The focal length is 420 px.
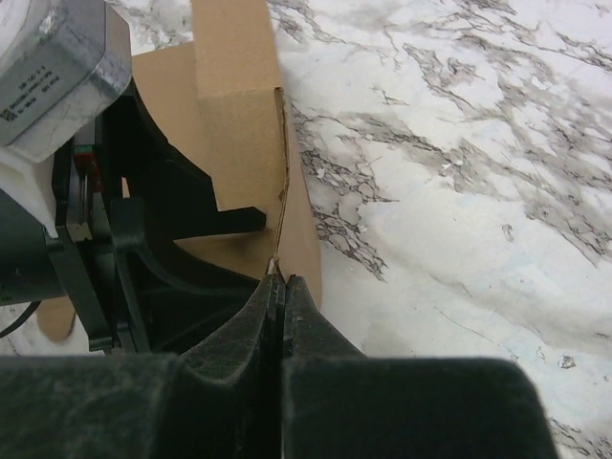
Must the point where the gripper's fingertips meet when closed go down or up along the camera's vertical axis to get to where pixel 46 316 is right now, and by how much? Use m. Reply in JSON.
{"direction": "down", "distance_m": 0.036}

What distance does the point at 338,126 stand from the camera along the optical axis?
0.318 m

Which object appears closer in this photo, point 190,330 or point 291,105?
point 190,330

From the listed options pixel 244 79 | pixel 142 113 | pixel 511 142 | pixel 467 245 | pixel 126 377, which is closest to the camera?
pixel 126 377

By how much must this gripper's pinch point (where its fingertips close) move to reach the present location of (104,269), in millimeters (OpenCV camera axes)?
(-73, -4, 15)

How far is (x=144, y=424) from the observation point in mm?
30

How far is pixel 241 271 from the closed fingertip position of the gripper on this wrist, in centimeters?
11.9

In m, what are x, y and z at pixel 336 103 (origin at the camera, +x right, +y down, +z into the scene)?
(0.024, -0.100, 0.331)

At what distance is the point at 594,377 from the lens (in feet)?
0.676

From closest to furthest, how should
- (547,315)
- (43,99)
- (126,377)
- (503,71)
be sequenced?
(126,377) → (43,99) → (547,315) → (503,71)

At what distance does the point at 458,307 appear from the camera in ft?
0.766

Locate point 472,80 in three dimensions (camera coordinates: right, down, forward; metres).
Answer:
(0.130, -0.116, 0.324)

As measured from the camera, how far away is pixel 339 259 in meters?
0.259

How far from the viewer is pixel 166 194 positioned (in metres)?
0.224

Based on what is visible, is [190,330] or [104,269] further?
[190,330]

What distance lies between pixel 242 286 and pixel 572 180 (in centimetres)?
22.1

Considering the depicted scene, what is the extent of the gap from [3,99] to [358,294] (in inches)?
7.54

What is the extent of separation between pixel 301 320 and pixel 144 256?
66 millimetres

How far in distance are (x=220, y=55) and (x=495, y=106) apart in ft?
0.765

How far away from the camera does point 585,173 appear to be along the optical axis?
0.267 metres

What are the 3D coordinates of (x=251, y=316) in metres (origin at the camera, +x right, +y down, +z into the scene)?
(-0.014, 0.021, 0.102)

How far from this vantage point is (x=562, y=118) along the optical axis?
0.962 feet

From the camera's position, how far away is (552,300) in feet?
0.748

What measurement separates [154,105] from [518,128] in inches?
11.17

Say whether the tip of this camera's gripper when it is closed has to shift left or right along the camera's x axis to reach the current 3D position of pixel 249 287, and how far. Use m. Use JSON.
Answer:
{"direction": "left", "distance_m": 0.021}
